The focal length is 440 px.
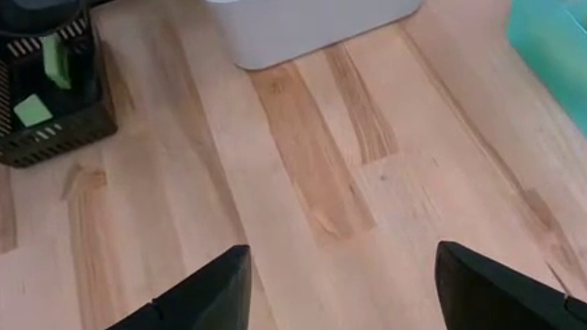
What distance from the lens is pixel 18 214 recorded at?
35.0cm

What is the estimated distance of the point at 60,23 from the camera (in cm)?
27.7

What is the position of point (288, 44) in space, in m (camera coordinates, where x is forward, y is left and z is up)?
(0.370, 0.003, 0.098)

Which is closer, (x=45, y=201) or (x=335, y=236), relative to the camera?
(x=335, y=236)

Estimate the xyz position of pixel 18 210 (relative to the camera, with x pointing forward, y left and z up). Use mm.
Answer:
(352, 215, -36)

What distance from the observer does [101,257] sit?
1.052 feet

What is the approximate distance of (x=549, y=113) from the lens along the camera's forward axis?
32.7 centimetres

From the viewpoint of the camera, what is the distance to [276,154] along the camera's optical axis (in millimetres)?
343

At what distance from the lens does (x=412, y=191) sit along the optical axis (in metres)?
0.311

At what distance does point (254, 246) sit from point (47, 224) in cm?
16.4

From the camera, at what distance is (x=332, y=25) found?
37.0 cm

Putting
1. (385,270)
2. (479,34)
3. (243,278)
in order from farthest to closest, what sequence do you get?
1. (479,34)
2. (385,270)
3. (243,278)

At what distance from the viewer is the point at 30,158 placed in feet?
1.160

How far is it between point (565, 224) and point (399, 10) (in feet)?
0.711

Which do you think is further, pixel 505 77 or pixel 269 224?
pixel 505 77

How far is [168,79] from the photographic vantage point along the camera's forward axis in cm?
39.9

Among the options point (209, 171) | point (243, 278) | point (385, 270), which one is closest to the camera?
point (243, 278)

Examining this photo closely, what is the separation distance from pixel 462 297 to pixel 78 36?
437mm

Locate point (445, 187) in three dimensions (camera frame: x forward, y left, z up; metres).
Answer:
(0.310, -0.107, -0.016)

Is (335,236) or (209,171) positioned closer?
(335,236)

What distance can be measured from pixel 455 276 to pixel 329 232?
208mm

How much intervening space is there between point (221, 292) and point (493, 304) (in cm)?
5.1

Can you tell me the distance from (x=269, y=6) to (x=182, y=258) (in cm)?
19.0
